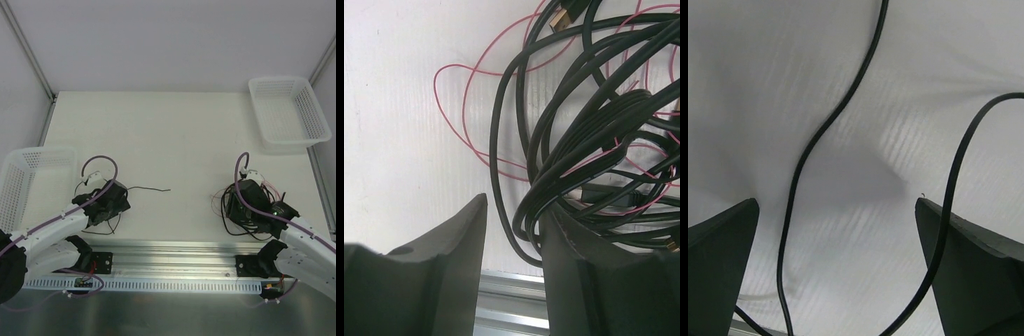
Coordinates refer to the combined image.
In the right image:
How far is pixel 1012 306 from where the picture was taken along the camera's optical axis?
67mm

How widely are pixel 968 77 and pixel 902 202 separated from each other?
0.251 ft

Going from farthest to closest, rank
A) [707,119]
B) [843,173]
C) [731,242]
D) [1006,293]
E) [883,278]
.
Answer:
[883,278] > [843,173] > [707,119] > [731,242] > [1006,293]

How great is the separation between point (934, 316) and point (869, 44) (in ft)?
0.595

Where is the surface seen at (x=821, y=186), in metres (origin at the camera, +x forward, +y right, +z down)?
(0.153, -0.020, 0.010)

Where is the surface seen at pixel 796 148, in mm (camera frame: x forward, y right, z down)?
(145, -32, -10)

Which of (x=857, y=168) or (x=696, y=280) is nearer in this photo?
(x=696, y=280)

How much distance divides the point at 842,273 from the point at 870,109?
0.100 m

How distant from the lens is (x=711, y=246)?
0.091 meters

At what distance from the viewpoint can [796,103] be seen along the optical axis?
139mm

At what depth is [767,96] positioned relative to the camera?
13.5 cm

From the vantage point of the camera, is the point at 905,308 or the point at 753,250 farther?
the point at 905,308

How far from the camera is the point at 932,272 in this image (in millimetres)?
120

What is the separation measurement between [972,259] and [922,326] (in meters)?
0.139

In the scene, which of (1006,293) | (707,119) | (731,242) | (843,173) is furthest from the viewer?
(843,173)

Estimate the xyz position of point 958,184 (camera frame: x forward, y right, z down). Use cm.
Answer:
(17.0, 5.9, 1.0)

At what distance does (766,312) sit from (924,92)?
16.1 centimetres

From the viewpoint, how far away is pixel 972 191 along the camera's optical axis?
6.83 inches

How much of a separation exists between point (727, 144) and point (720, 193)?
0.027 meters

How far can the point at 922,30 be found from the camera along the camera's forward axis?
14.2cm

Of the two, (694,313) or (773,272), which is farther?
(773,272)

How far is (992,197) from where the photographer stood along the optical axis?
0.582 ft

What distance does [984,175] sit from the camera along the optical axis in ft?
0.564
